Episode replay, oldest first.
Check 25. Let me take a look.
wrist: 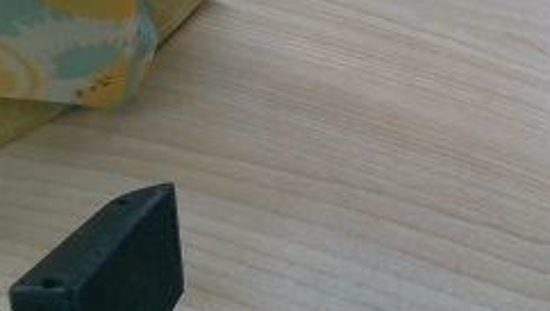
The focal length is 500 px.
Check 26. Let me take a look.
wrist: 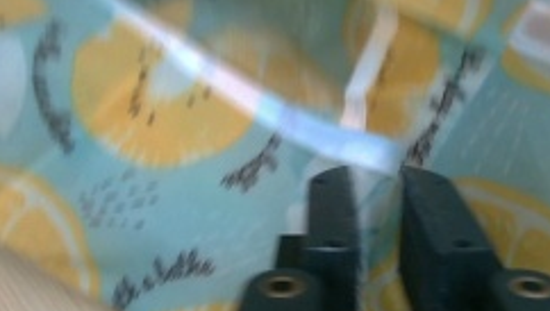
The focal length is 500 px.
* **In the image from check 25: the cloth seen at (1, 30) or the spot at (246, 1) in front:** The cloth seen at (1, 30)
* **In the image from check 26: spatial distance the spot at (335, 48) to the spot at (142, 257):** 7.4 centimeters
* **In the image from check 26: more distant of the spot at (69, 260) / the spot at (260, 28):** The spot at (260, 28)
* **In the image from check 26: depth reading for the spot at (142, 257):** 10.8 centimeters
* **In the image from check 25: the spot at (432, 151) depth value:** 16.5 centimeters
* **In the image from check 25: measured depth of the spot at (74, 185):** 16.5 centimeters
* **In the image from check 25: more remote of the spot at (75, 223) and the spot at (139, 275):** The spot at (75, 223)
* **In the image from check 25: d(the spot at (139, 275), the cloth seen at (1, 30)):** 9.9 centimeters
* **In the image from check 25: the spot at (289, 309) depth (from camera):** 13.4 centimeters
